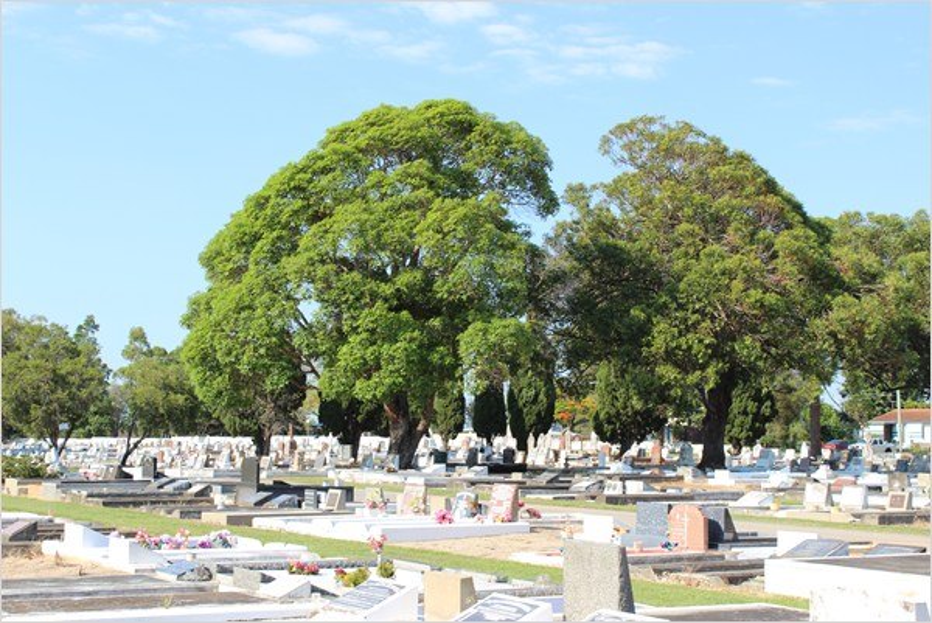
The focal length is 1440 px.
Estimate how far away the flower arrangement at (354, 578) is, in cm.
1586.7
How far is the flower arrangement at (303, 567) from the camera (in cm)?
1746.9
